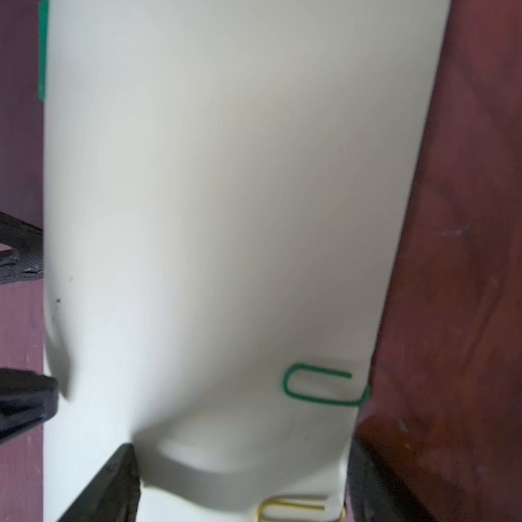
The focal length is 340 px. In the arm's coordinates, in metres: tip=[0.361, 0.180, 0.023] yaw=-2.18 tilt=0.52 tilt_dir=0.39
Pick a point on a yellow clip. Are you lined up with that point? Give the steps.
Yellow clip: pixel (302, 513)
Spot straight below the gripper: (268, 431)
Gap right in the image ≈ 0.012 m
Gap up in the image ≈ -0.021 m
Image right, in the arm's axes = (cos(yaw), sin(yaw)) = (cos(-2.18), sin(-2.18)) = (-0.572, -0.820)
Image up, in the arm's axes = (-sin(yaw), cos(yaw)) = (0.820, -0.572)
Move = gap right · image right + gap up · image up = 0.012 · (-0.572, -0.820) + (-0.021) · (0.820, -0.572) = (-0.024, 0.002) m
Target = tip + move = (0.361, 0.180) + (-0.024, 0.002) = (0.337, 0.182) m
Distance to move = √((-0.024)² + 0.002²) = 0.024 m
Lined up (within 0.02 m)? 0.024 ≥ 0.02, so no
